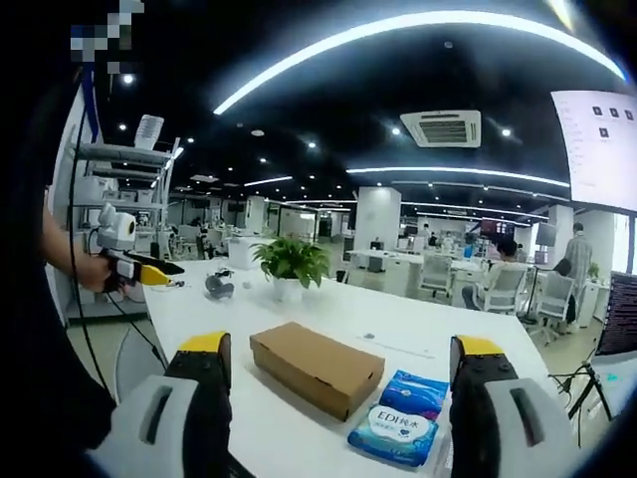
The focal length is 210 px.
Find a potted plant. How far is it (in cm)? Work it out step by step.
Location: (297, 264)
Opposite edges: (280, 238), (307, 287)
Size in pixels = √((307 - 280)² + (287 - 238)²) = 56 px
Physical size ≈ 25.8 cm
Distance = focal length · physical size / size in pixels = 210 · 25.8 / 56 = 96.8 cm
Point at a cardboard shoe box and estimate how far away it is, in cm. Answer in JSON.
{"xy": [334, 375], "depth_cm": 34.8}
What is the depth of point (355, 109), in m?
2.362
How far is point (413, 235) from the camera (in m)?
5.914
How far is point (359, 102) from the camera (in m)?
2.181
